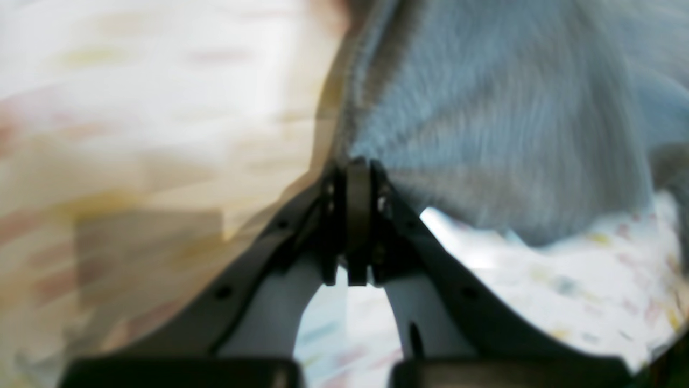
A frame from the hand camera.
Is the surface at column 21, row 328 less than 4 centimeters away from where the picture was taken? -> No
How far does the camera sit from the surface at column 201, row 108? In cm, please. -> Approximately 9.8 centimeters
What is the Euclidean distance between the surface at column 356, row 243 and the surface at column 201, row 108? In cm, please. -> Approximately 6.9 centimeters
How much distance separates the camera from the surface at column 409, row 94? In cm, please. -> Approximately 12.3 centimeters
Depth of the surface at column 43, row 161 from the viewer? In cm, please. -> Approximately 8.7 centimeters
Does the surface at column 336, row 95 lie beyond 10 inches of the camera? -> No
